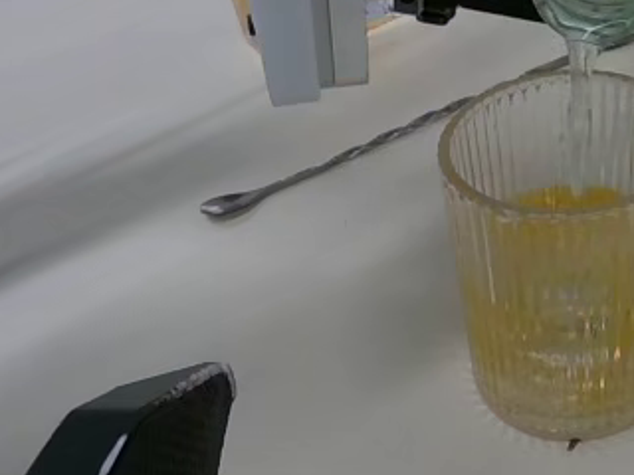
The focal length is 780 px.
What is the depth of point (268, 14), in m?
0.197
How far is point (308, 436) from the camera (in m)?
0.260
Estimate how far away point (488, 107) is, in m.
0.225
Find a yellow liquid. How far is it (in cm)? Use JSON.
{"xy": [545, 280], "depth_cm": 21.2}
